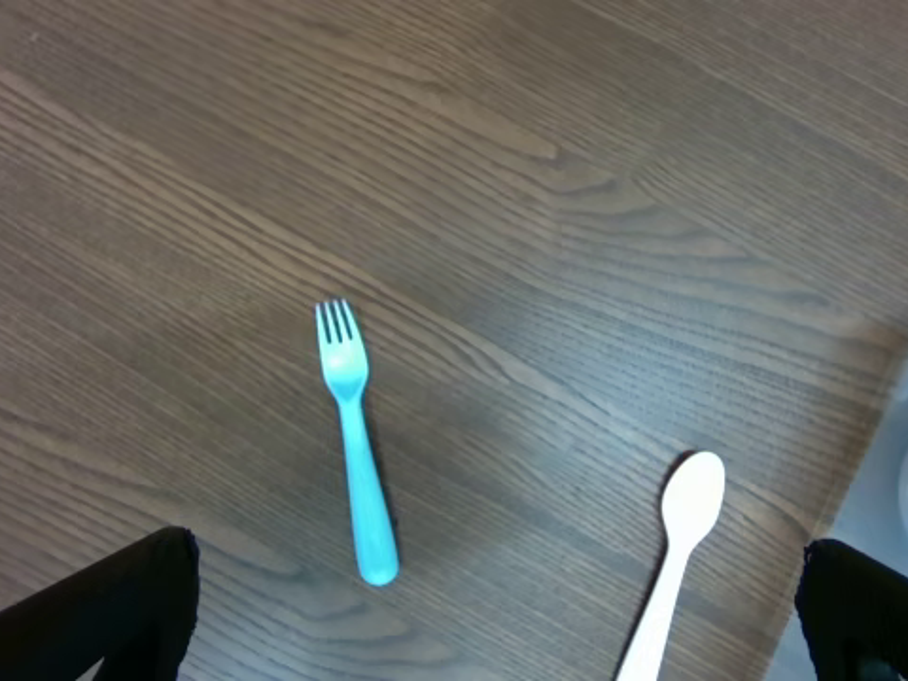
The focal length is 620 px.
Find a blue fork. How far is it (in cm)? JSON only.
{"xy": [339, 339], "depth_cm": 34.5}
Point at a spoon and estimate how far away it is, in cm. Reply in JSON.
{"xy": [693, 494], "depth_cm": 34.7}
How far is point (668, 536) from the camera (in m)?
0.35
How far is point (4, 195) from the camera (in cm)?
35.1
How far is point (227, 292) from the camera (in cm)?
35.2
